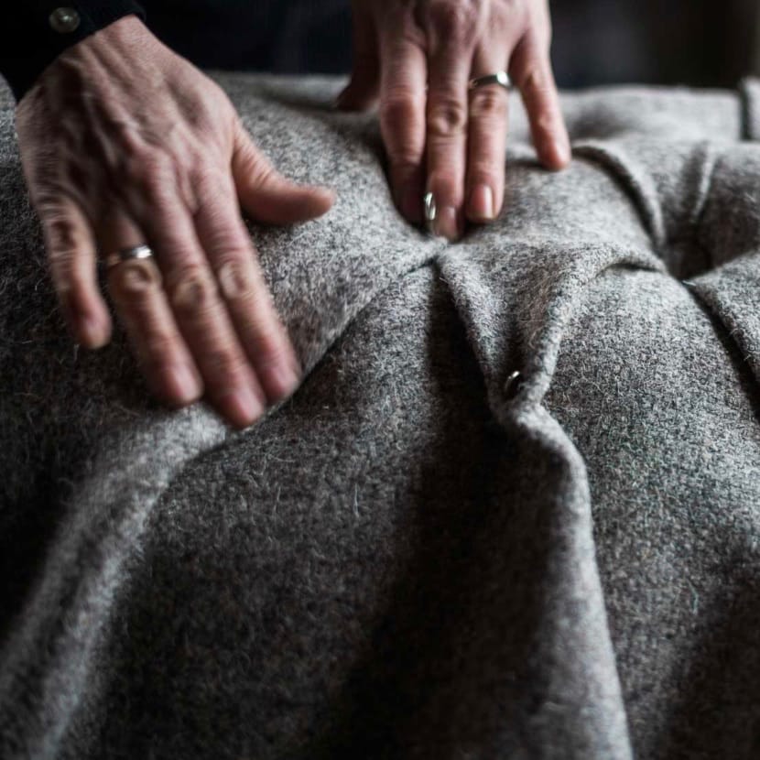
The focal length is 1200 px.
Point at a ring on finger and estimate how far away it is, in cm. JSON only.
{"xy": [128, 255], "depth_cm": 50.7}
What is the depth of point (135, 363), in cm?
50.3
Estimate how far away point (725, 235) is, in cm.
61.7
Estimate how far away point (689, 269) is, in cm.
64.3
